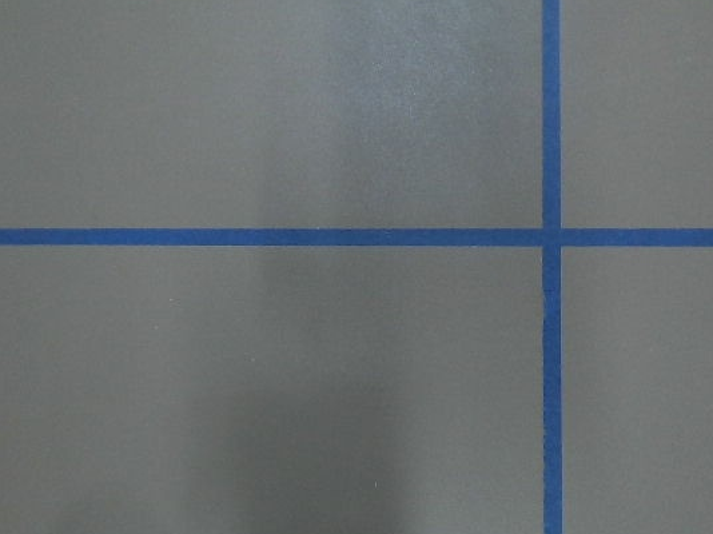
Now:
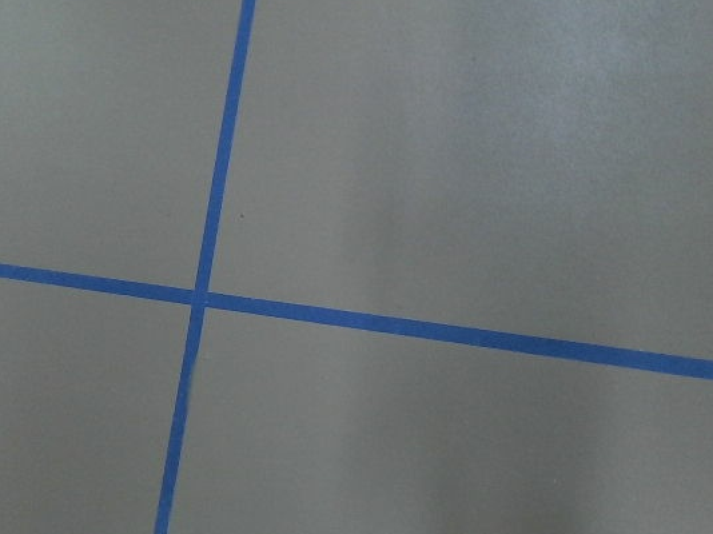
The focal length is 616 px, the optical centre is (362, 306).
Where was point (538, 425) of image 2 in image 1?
[236, 312]
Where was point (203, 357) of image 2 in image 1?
out of view
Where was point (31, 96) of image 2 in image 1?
out of view
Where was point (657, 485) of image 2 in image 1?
[344, 349]
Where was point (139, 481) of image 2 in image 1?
out of view
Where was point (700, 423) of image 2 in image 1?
[375, 288]
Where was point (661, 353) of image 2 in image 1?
[337, 229]
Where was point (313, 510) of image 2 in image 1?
[28, 433]
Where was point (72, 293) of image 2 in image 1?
out of view
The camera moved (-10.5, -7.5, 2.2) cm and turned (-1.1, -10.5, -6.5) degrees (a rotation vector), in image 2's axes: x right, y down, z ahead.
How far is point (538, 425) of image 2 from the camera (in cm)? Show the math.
Same point in image 1: (236, 312)
Lens distortion: small
With the camera's turn undone = (236, 312) rotated by (1.1, 10.5, 6.5) degrees = (351, 292)
Parallax in x = 351 − 538 = -187 px
Pixels from centre = 351 − 362 = -11 px
Depth = (focal length × move right − pixels from centre × move ahead) ÷ parallax = (616 × (-10.5) − (-11) × 2.2) ÷ (-187) = (-6468 − (-24.2)) ÷ (-187) = -6443.8 ÷ (-187) = 34.5 cm
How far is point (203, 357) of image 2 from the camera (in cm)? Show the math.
Same point in image 1: out of view, so can't triangulate
Depth ≈ 40.0 cm
